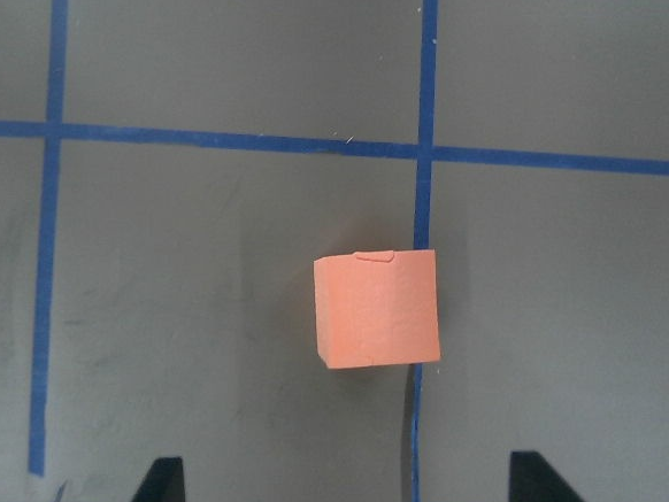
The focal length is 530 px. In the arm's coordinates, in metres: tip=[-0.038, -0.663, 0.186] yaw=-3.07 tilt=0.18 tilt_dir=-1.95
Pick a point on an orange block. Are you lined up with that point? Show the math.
Orange block: pixel (376, 296)
Where the gripper would land: (303, 382)
Gap right in the image ~ 0.036 m
Gap up in the image ~ 0.053 m
Image right, in the arm's axes = (cos(yaw), sin(yaw)) = (cos(-3.07), sin(-3.07)) = (-0.997, -0.072)
Image up, in the arm's axes = (-sin(yaw), cos(yaw)) = (0.072, -0.997)
Move = gap right * image right + gap up * image up = 0.036 * (-0.997, -0.072) + 0.053 * (0.072, -0.997) = (-0.032, -0.055) m
Target = tip + move = (-0.038, -0.663) + (-0.032, -0.055) = (-0.070, -0.718) m
Length of the move = sqrt((-0.032)**2 + (-0.055)**2) = 0.064 m
Lined up (within 0.02 m)? 0.064 >= 0.02, so no
